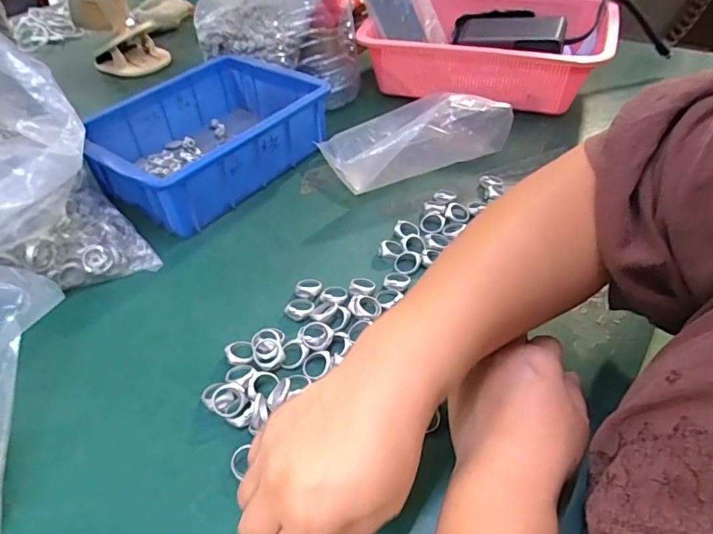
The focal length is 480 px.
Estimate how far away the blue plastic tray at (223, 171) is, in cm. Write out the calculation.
Edge pixels: (108, 193), (327, 84)
Physical size ≈ 27.4 cm
Apparent size = √((327 - 108)² + (193 - 84)²) = 245 px
Distance from the camera = focal length × physical size / apparent size = 480 × 27.4 / 245 = 53.7 cm
